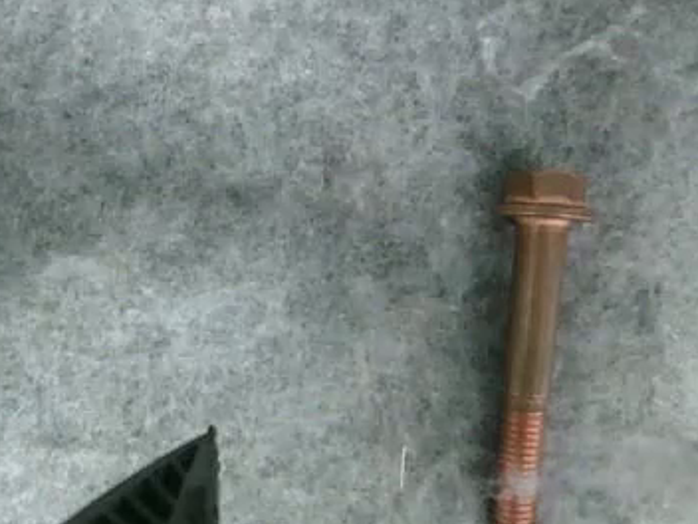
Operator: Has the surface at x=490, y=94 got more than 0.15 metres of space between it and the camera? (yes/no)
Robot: yes
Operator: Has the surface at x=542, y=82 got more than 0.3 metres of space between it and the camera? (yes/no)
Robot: no
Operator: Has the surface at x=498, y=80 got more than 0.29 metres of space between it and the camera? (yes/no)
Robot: no
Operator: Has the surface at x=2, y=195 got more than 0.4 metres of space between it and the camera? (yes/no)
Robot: no
